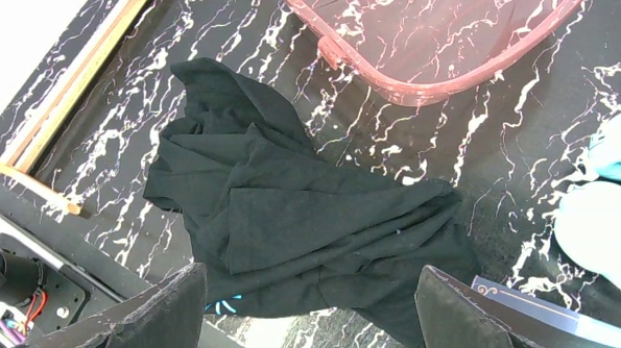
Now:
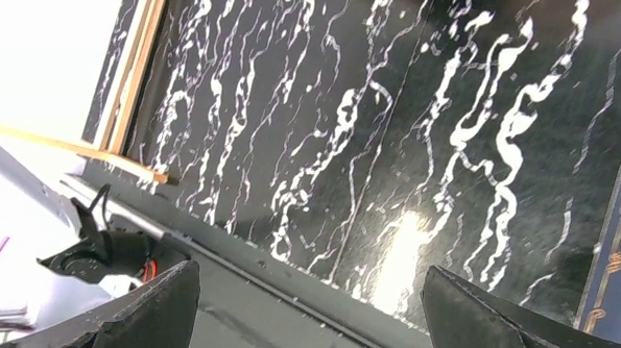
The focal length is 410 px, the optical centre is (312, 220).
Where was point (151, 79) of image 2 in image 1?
[83, 110]
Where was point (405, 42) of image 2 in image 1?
[334, 148]
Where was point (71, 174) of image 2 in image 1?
out of view
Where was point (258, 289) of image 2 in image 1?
hidden
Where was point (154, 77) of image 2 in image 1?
[87, 109]
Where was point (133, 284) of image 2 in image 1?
[12, 313]
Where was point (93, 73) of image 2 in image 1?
[13, 83]
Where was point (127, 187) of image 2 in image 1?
[26, 208]
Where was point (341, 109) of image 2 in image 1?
hidden
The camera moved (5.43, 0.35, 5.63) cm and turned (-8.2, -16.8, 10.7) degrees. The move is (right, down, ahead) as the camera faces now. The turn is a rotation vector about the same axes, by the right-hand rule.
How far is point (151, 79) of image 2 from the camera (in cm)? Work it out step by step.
Match in image 1: (83, 110)
Lens distortion: small
Corrected for the turn = (83, 110) rotated by (8.2, 16.8, -10.7) degrees = (196, 92)
Shift in x = 196 − 151 = 45 px
Pixels from centre = 196 − 312 = -116 px
Depth = (focal length × move right − pixels from centre × move ahead) ÷ shift = (410 × 5.43 − (-116) × 5.63) ÷ 45 = (2226.3 − (-653.08)) ÷ 45 = 2879.38 ÷ 45 = 64.0 cm
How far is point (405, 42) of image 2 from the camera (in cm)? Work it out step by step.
Match in image 1: (334, 148)
Lens distortion: small
Corrected for the turn = (334, 148) rotated by (8.2, 16.8, -10.7) degrees = (442, 64)
Shift in x = 442 − 405 = 37 px
Pixels from centre = 442 − 312 = 130 px
Depth = (focal length × move right − pixels from centre × move ahead) ÷ shift = (410 × 5.43 − 130 × 5.63) ÷ 37 = (2226.3 − 731.9) ÷ 37 = 1494.4 ÷ 37 = 40.4 cm
